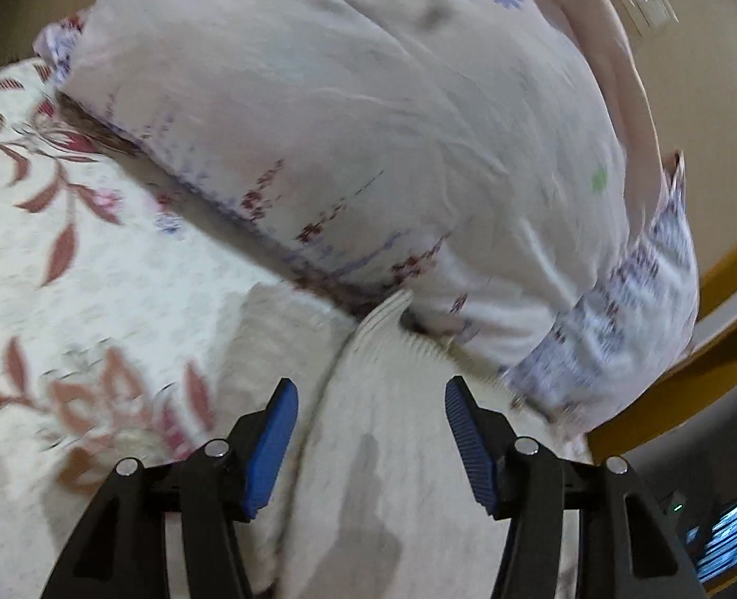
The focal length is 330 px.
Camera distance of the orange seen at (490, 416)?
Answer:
I'd need a view that shows the orange, and this one doesn't.
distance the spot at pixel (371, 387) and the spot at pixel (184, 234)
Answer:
0.154 m.
